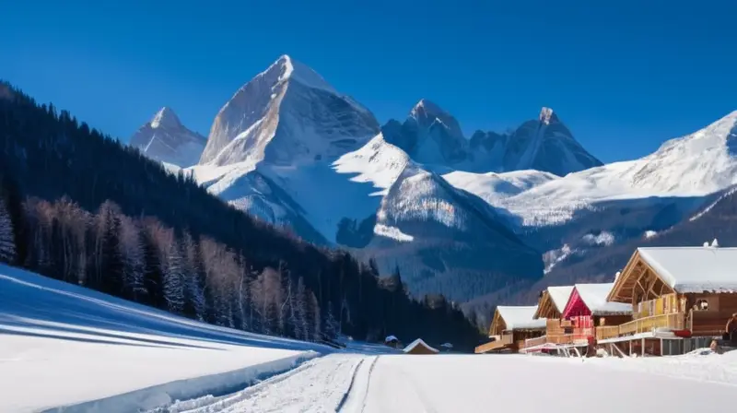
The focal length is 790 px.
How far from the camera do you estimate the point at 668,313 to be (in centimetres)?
4181

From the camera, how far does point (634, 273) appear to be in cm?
4850

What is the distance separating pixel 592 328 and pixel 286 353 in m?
27.6

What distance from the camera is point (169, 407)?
583 inches

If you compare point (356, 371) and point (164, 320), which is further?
point (164, 320)

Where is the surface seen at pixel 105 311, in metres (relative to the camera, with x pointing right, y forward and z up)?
(-17.48, 52.59, -6.95)

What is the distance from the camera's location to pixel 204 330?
59000mm

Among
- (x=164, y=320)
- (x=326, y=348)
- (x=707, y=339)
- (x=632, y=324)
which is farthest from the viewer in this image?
(x=326, y=348)

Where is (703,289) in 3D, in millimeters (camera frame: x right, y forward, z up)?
(16648, 39344, -4145)

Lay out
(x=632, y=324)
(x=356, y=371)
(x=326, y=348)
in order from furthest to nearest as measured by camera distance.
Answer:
(x=326, y=348)
(x=632, y=324)
(x=356, y=371)

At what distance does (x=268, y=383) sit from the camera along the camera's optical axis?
73.5ft

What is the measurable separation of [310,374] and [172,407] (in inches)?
504

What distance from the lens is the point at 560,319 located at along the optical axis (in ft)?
227

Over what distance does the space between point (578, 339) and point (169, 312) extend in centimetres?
3914

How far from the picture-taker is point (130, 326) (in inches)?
1874

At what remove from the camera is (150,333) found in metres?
46.1

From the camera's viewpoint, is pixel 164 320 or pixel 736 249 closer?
pixel 736 249

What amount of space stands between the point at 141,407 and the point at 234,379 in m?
7.04

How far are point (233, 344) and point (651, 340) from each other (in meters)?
25.8

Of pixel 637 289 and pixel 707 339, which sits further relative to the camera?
pixel 637 289

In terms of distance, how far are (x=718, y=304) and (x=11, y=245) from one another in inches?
2536

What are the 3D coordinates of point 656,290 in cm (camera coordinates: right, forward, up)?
(1729, 4753, -506)

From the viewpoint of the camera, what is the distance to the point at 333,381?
950 inches
